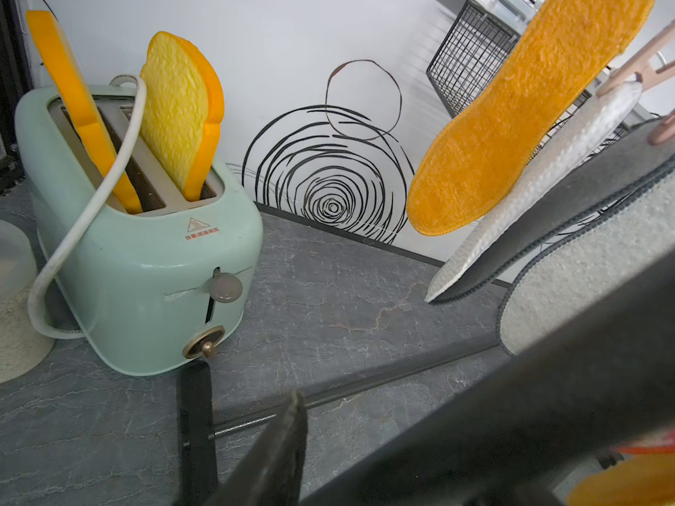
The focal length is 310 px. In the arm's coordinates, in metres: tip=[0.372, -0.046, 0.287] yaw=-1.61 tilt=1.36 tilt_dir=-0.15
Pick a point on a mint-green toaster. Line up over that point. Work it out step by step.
Mint-green toaster: pixel (154, 279)
Where the gripper would land: below the picture
Offset right in the picture ≈ -0.107 m
Offset up in the picture ≈ 0.105 m
Picture right, in the arm's axes = (cos(yaw), sin(yaw)) = (cos(-1.61), sin(-1.61)) = (-0.039, -0.999)
Picture up, in the arm's axes = (-sin(yaw), cos(yaw)) = (0.999, -0.039)
Move = offset right × picture right + offset up × picture up = -0.107 × (-0.039, -0.999) + 0.105 × (0.999, -0.039) = (0.109, 0.103) m
New position = tip + move = (0.372, -0.046) + (0.109, 0.103) = (0.481, 0.057) m
Distance to move = √(0.109² + 0.103²) = 0.150 m
Already lined up (within 0.02 m)? 0.150 ≥ 0.02, so no
